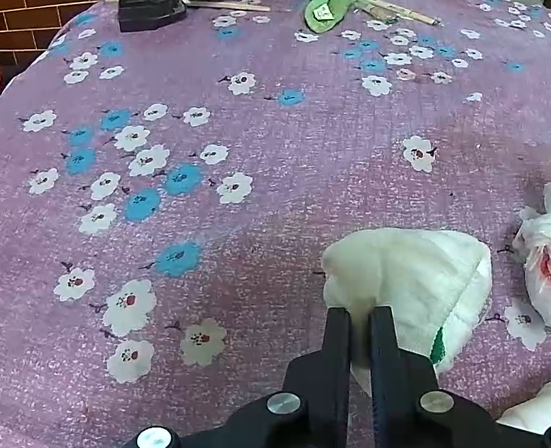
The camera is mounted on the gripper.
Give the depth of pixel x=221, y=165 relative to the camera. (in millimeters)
Looks like 229 millimeters.

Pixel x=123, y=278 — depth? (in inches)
It's 7.1 inches away.

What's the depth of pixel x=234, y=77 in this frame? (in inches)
11.5 inches or so.

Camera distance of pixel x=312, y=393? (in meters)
Depth: 0.084 meters.

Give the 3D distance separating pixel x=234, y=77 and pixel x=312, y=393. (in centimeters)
Just about 25.4 centimeters.

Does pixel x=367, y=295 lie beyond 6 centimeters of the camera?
Yes.

